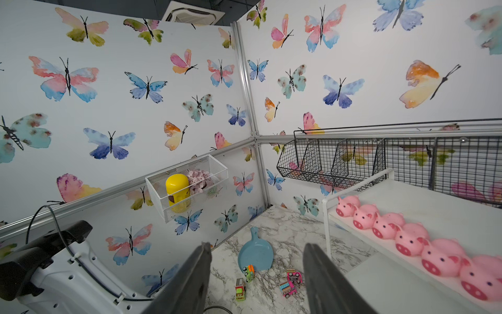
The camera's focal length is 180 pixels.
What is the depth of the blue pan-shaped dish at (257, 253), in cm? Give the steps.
Physical size ≈ 18.4 cm
Edge pixels: (252, 226), (256, 270)
Size in the image = √((256 − 252)² + (270 − 226)²) = 44 px
Distance = focal length × physical size ÷ size in the image = 180 × 18.4 ÷ 44 = 75.3 cm
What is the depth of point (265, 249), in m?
0.74
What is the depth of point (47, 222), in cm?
48.9
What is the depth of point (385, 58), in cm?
50.7
